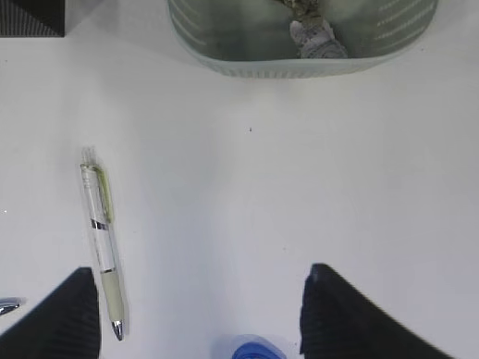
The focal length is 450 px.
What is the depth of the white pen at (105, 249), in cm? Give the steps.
Actual size ≈ 15.0 cm
Endpoints: (89, 148), (121, 340)
Size in the image = √((121 − 89)² + (340 − 148)²) = 195 px
Depth = focal length × actual size / size in the image = 450 × 15.0 / 195 = 34.6 cm
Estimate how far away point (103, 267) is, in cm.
34.7
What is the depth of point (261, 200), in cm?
34.1
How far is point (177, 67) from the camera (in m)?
0.348
